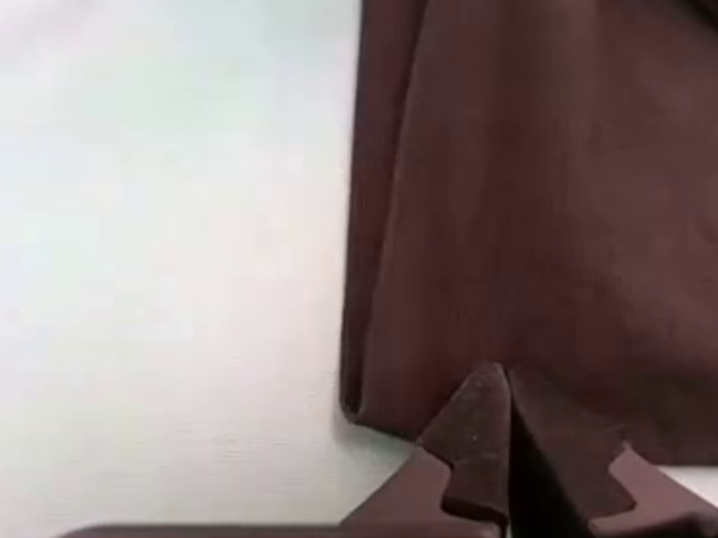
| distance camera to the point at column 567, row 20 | 0.141 meters |
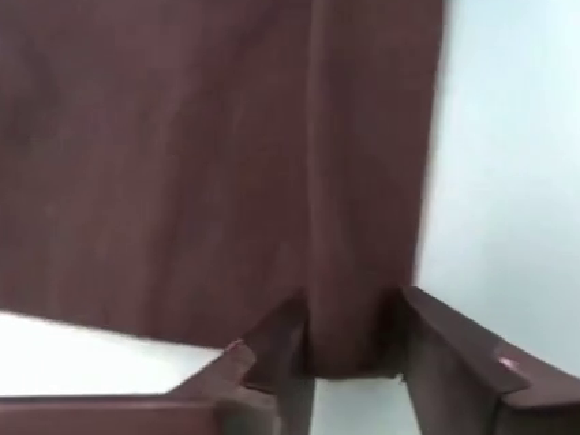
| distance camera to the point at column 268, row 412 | 0.053 meters |
